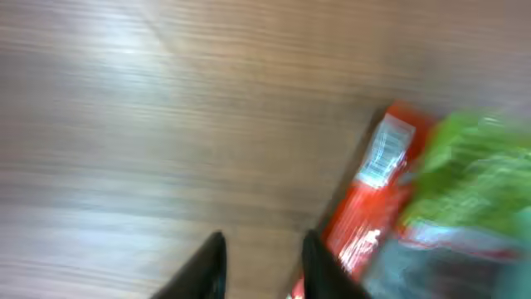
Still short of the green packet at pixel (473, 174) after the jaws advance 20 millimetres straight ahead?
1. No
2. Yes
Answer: 2. Yes
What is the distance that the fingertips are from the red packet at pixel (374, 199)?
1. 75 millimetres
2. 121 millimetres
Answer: 1. 75 millimetres
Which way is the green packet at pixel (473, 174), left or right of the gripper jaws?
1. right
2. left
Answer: 1. right
